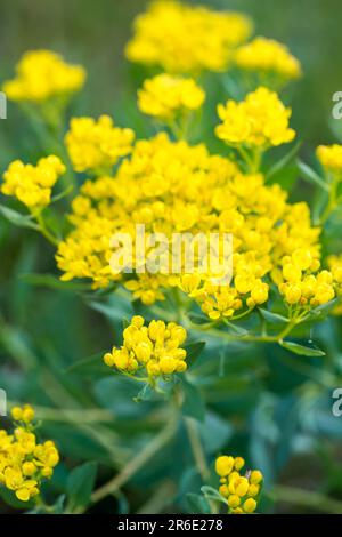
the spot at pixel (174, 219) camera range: 13 in
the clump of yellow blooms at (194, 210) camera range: 13 in
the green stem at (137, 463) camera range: 15 in
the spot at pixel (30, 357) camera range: 17 in
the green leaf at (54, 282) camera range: 13 in
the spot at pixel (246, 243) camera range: 13 in
